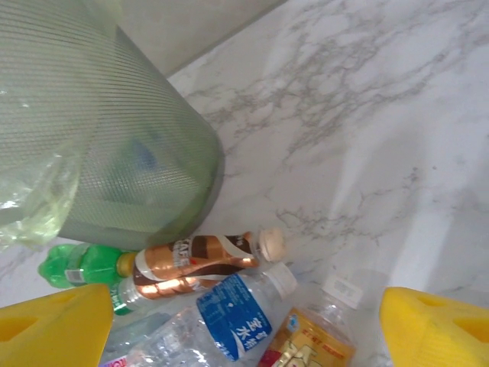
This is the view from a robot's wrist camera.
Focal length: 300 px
<question>Could a parallel gripper set to 14 millimetres close around the white ribbed cap at pixel 270,238? True or false?</question>
<answer>False.</answer>
<question>At what distance from the camera does the white ribbed cap at pixel 270,238 appear? (in millimeters) Leave out the unit.</question>
<answer>297</answer>
<question>How far is the green bottle from me, looking through this camera? (in millimeters) Leave out the unit.</question>
<answer>386</answer>
